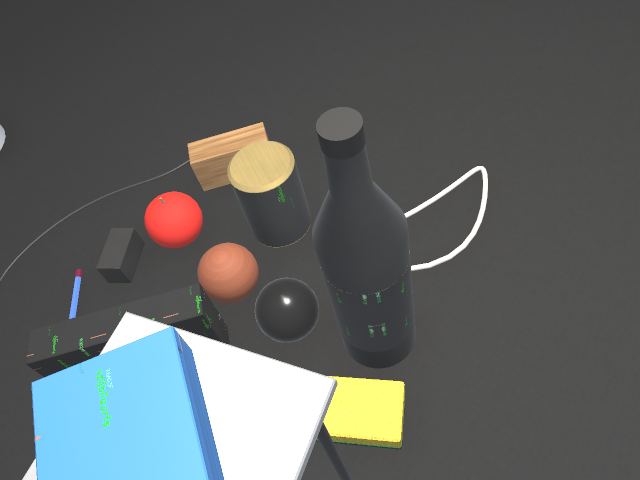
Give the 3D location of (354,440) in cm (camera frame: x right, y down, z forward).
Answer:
(3.2, 18.3, 53.9)

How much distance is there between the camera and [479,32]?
0.863 metres

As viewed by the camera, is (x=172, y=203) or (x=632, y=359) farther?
(x=172, y=203)

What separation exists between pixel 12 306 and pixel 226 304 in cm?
27.1

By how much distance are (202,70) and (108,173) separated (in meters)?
0.227

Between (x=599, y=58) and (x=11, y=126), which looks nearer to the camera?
(x=599, y=58)

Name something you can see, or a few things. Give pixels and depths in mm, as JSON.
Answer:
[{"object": "block", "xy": [120, 255], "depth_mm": 690}, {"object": "ball", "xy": [286, 310], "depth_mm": 577}]

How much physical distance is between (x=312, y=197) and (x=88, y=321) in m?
0.302

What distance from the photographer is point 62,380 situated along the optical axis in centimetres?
26.4

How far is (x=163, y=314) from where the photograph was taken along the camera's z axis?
558 millimetres

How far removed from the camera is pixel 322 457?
0.552 meters

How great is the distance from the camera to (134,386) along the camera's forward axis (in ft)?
0.842

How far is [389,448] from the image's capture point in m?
0.545

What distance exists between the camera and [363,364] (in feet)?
1.951

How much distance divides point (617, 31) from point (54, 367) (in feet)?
2.698

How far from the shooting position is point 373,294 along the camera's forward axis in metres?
0.472

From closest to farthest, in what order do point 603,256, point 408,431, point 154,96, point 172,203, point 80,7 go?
point 408,431, point 603,256, point 172,203, point 154,96, point 80,7

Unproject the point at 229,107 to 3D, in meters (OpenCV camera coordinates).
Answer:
(-0.132, -0.193, 0.859)
